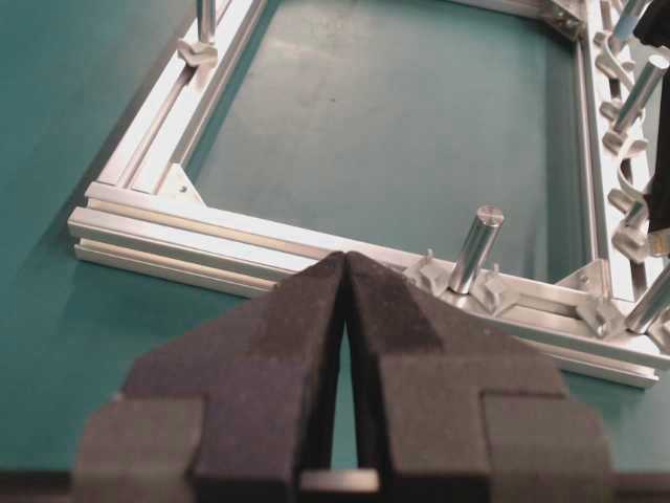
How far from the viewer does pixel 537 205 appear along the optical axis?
0.413 m

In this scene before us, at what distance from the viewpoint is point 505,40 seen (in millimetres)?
529

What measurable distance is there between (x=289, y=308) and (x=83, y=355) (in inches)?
9.46

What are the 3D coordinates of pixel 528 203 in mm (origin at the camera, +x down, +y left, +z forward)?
(-27, -127, 412)

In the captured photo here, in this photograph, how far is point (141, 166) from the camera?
1.211 ft

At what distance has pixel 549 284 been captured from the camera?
0.373 meters

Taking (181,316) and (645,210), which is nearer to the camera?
(181,316)

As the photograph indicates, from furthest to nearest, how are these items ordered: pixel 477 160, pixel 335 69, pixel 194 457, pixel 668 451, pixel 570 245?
pixel 335 69
pixel 477 160
pixel 570 245
pixel 668 451
pixel 194 457

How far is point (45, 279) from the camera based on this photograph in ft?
1.107

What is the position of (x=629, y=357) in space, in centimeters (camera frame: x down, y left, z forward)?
(5.4, -14.9, 32.3)

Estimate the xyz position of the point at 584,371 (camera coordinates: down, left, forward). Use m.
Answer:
(0.062, -0.131, 0.334)

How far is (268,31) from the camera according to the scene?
501mm

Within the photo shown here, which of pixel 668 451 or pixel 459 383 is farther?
pixel 668 451

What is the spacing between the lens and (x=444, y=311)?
9.8 cm

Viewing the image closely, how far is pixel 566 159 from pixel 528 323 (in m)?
0.166

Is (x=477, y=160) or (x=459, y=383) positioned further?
(x=477, y=160)

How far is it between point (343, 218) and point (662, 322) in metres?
0.175

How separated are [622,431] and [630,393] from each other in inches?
0.91

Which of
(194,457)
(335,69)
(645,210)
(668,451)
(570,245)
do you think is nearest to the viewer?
(194,457)

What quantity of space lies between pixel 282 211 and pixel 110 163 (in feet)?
0.321

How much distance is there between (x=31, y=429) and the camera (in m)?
0.287

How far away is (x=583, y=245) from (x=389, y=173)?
123 mm

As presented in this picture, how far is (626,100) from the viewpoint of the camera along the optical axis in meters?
0.415
